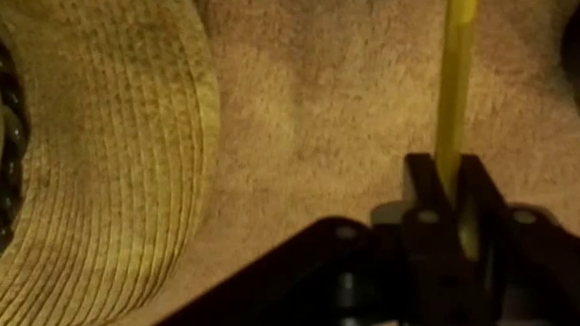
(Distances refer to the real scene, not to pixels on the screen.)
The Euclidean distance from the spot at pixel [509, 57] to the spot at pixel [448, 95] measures 89 mm.
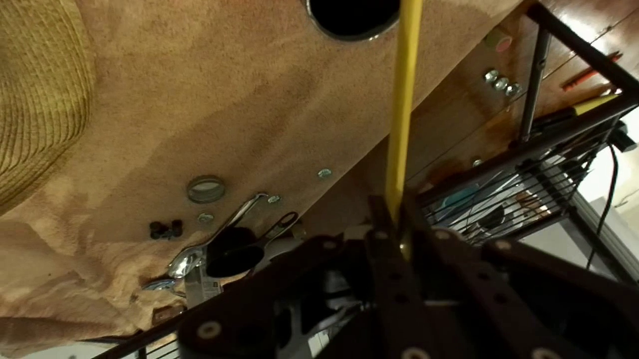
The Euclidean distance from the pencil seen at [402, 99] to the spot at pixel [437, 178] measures 544 mm.
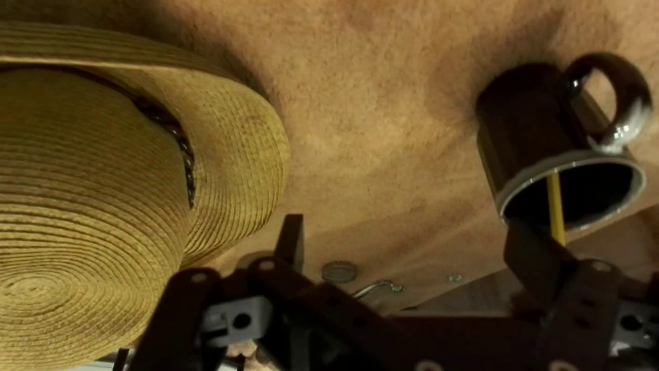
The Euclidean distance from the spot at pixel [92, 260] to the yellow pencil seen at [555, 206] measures 252 mm.
